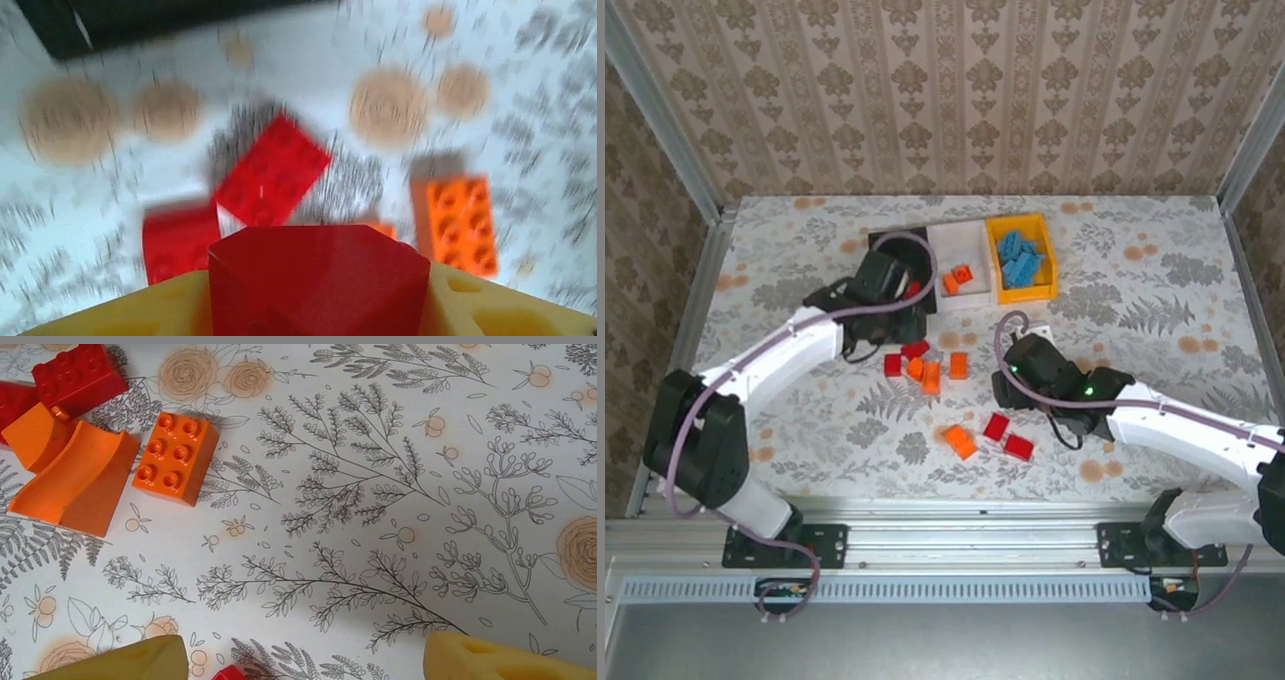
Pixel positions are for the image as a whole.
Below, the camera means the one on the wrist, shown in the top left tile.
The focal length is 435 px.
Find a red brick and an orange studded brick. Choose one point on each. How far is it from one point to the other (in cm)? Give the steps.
Red brick: at (314, 307), depth ≈ 7.3 cm
Orange studded brick: at (460, 224), depth ≈ 20.0 cm
Difference in the image plane ≈ 7.2 cm
Depth difference = 20.0 - 7.3 = 12.7 cm
Total distance = √(difference in the image plane² + depth difference²) = √(7.2² + 12.7²) = 14.6 cm
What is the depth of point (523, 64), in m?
0.23
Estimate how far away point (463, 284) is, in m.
0.08
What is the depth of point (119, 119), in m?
0.19
